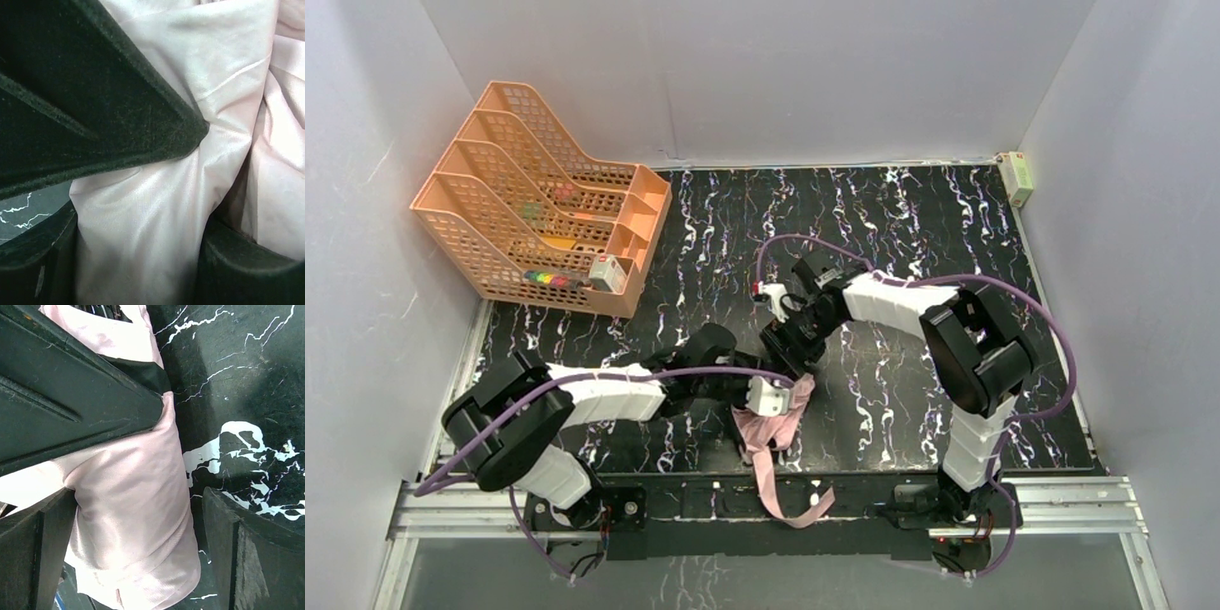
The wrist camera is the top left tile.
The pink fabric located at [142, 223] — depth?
3.9 inches

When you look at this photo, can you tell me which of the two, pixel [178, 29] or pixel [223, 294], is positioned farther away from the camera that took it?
pixel [178, 29]

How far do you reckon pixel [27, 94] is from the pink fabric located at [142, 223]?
2.1 inches

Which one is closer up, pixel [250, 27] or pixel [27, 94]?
pixel [27, 94]

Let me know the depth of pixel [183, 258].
3.9 inches

